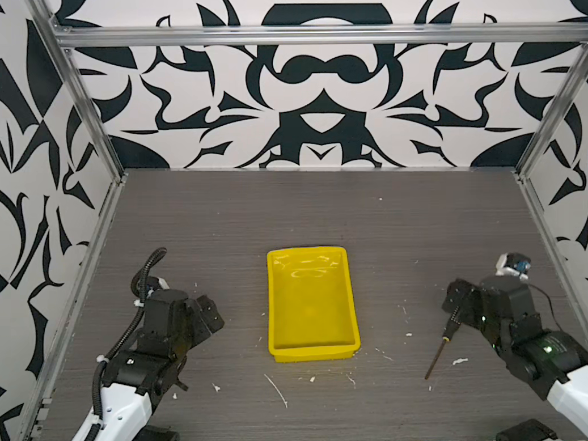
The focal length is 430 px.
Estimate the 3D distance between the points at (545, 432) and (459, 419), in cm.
17.4
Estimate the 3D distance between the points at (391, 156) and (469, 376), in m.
0.639
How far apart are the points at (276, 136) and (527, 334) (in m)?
0.810
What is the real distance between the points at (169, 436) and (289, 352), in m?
0.252
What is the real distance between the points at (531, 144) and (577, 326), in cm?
51.0
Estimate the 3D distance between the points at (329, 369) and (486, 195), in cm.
69.2
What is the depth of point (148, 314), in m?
0.630
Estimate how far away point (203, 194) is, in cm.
124.5
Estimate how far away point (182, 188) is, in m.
1.277
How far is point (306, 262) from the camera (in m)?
1.033
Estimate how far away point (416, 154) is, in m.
1.243
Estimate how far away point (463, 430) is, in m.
0.810
